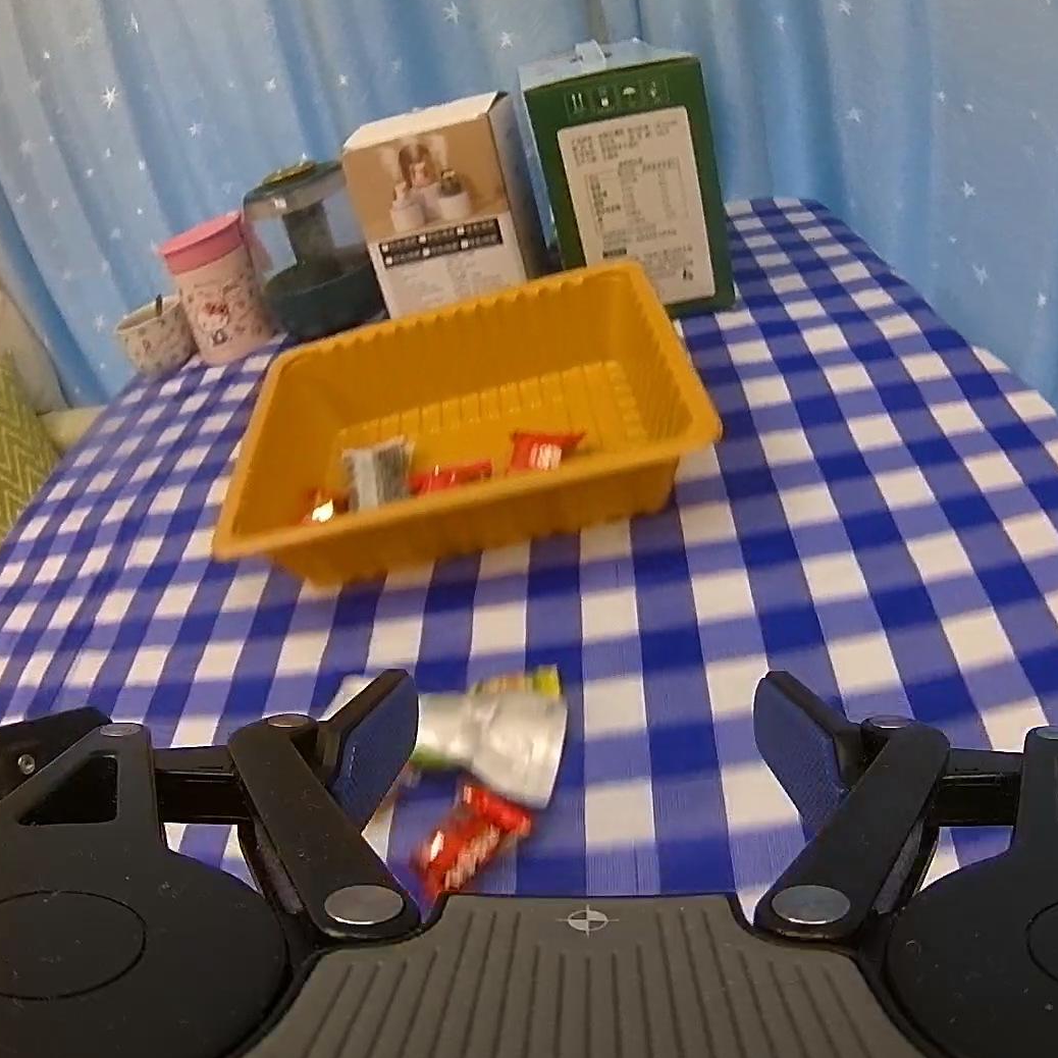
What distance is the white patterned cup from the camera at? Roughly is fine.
Around 72cm.
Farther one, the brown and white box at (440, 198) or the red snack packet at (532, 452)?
The brown and white box.
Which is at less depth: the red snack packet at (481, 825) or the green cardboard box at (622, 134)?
The red snack packet.
